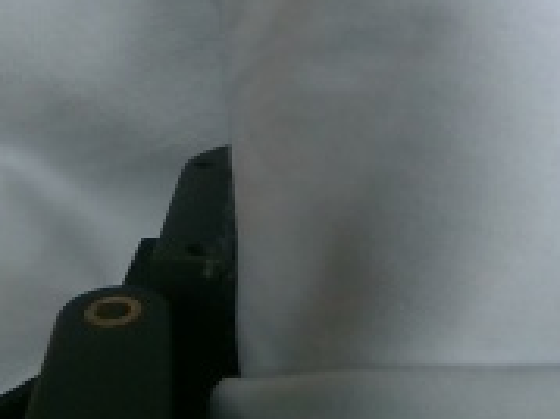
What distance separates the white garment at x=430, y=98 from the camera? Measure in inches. Looks like 2.5 in.
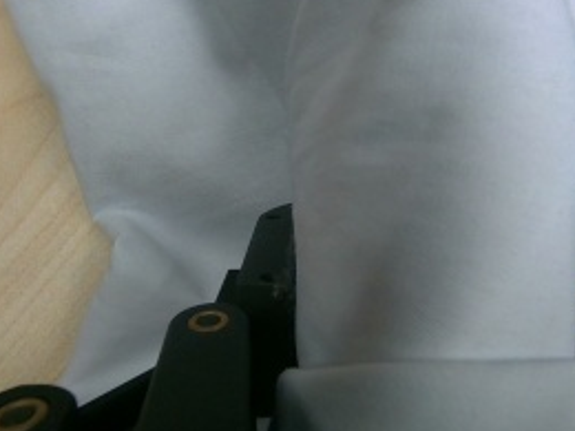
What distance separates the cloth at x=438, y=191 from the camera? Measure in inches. Looks like 2.4 in.
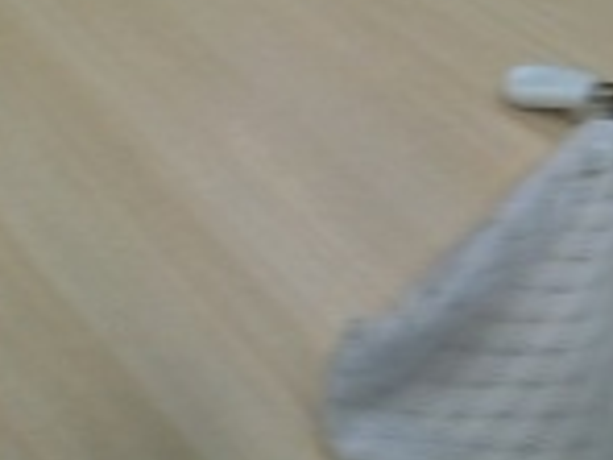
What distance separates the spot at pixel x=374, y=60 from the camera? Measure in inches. Looks like 7.6 in.
